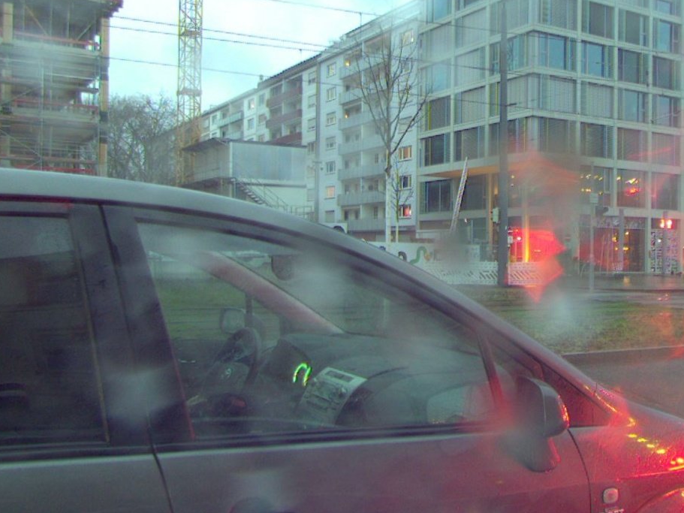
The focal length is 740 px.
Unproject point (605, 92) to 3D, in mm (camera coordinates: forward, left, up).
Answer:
(59446, -21147, 12637)

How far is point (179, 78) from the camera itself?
6551cm

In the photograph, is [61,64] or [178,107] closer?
[61,64]

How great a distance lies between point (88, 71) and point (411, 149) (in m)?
37.0

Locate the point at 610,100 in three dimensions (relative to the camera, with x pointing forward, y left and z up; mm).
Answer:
(59437, -21535, 12097)

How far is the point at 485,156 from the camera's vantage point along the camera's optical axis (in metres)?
59.2

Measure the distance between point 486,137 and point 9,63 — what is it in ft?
115

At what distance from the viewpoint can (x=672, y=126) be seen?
6357 centimetres

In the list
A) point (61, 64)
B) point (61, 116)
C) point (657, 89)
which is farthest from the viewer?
point (657, 89)

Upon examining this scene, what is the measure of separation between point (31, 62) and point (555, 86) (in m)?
37.2

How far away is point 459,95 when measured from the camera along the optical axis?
62125 millimetres

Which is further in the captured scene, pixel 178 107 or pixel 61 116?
pixel 178 107

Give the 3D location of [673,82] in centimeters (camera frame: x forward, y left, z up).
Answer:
(6336, -2832, 1428)

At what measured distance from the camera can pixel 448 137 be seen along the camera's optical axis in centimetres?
6304

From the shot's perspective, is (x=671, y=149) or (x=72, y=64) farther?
(x=671, y=149)

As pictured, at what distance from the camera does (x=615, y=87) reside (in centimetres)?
6013

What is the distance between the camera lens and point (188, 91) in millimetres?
65406

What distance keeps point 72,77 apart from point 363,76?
41.5 m

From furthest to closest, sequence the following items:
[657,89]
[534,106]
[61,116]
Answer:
1. [657,89]
2. [534,106]
3. [61,116]

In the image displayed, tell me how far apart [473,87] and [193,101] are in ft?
80.6

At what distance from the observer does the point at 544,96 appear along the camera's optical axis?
55822 millimetres

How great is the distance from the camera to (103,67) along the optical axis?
43928 mm

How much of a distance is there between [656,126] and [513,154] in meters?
15.2
